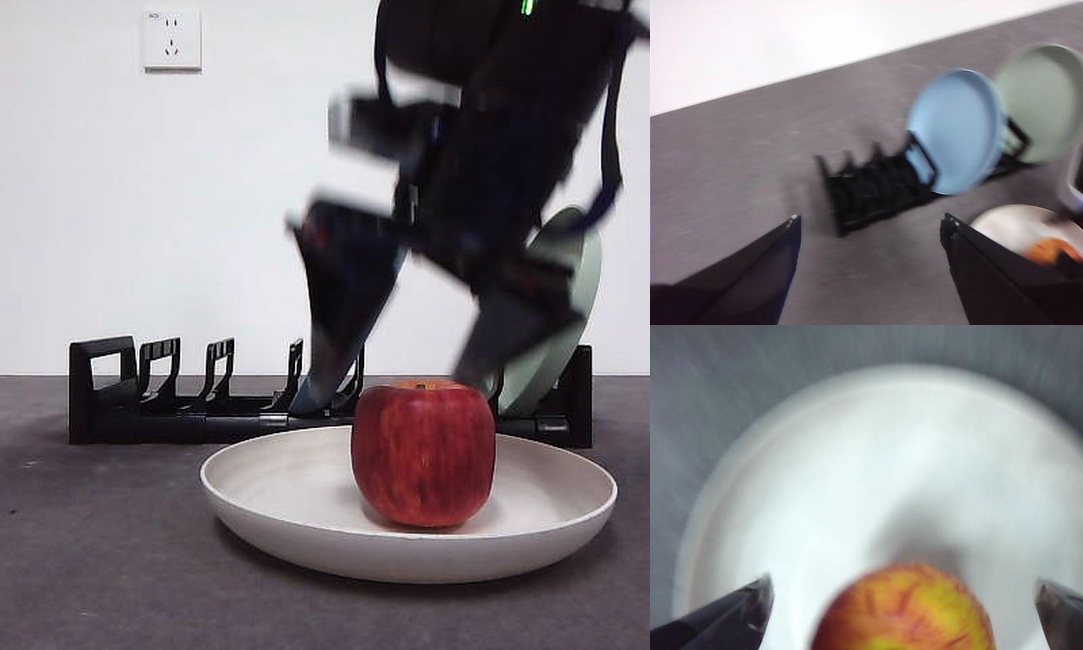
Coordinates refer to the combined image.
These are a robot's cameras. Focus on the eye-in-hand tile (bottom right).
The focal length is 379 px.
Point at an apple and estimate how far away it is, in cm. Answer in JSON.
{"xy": [904, 645], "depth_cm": 11.5}
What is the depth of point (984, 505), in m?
0.184
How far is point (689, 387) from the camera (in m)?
0.209
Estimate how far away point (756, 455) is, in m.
0.178
